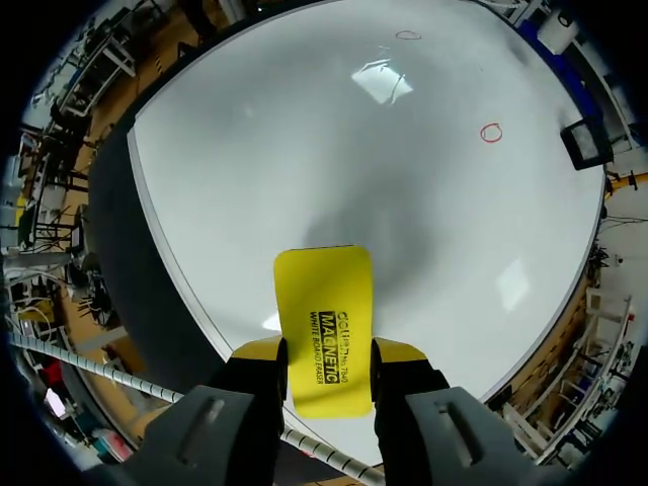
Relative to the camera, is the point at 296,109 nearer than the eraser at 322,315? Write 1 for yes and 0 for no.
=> 0
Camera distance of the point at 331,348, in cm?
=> approximately 9.3 cm
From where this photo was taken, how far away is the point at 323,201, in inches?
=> approximately 6.4 in
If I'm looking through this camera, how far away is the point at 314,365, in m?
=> approximately 0.094 m
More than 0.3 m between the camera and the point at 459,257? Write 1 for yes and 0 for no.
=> 0
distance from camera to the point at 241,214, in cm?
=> approximately 16.4 cm
